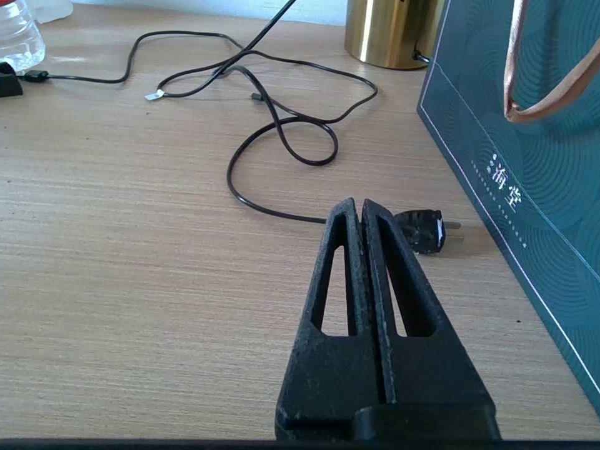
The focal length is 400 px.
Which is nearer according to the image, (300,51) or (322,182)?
(322,182)

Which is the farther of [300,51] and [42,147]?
[300,51]

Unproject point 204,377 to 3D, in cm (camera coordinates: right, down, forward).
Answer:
(-5.3, 8.5, 22.9)

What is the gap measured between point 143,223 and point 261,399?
0.161 metres

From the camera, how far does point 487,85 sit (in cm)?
27.8

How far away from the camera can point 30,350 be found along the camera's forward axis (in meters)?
0.241

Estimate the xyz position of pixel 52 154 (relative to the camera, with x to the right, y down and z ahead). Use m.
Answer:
(-0.213, -0.061, 0.363)

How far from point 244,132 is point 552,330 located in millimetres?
298

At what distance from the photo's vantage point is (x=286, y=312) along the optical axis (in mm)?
258

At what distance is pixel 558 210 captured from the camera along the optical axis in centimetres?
22.9

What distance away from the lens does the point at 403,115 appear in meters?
0.408

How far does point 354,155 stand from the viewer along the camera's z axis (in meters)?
0.365

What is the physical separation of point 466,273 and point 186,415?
19.8cm

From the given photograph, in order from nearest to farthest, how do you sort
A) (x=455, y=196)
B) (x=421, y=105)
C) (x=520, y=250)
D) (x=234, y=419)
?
(x=234, y=419)
(x=520, y=250)
(x=455, y=196)
(x=421, y=105)

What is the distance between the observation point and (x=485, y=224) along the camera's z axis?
0.996ft

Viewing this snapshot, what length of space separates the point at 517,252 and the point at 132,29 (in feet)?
1.747

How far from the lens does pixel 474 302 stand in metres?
0.262

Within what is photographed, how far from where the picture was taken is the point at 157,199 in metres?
0.327

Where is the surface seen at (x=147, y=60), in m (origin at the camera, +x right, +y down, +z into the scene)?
(-0.178, -0.193, 0.484)

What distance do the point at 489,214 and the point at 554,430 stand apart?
0.150m

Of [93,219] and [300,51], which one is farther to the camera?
[300,51]

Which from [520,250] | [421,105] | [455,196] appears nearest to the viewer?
[520,250]

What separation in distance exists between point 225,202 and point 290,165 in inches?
2.68
